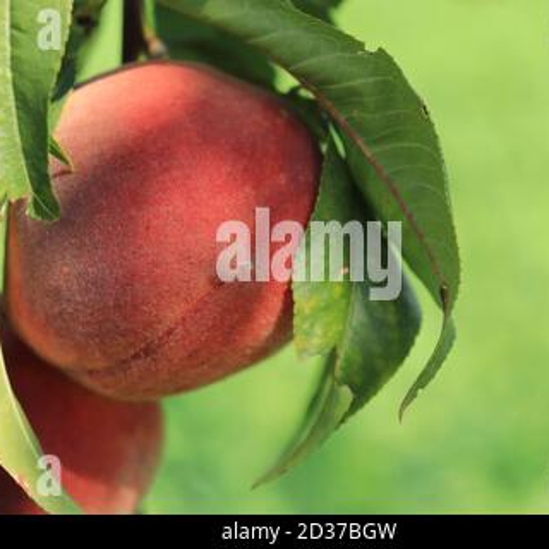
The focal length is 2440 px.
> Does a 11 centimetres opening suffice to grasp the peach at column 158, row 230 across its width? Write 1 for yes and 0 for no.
1
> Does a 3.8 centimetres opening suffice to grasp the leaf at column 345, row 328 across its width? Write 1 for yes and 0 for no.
1
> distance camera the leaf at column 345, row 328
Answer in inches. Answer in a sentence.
From the viewpoint of this photo, the leaf at column 345, row 328 is 20.6 inches away.
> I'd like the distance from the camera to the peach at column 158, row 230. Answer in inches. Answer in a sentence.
The peach at column 158, row 230 is at a depth of 20.3 inches.
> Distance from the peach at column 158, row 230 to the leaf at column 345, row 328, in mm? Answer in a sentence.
As the crow flies, the leaf at column 345, row 328 to the peach at column 158, row 230 is 45 millimetres.
